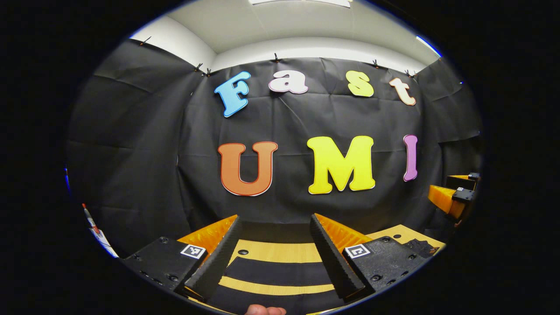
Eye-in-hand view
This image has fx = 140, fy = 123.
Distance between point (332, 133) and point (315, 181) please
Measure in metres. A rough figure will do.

Around 0.29 metres.

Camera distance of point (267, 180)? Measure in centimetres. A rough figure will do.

Around 68 centimetres.

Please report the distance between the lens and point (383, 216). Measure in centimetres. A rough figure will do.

Around 61 centimetres.

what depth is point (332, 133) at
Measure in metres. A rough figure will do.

Around 0.67 metres.

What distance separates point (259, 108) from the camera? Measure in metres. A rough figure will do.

Around 0.78 metres.

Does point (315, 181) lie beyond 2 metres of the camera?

No.

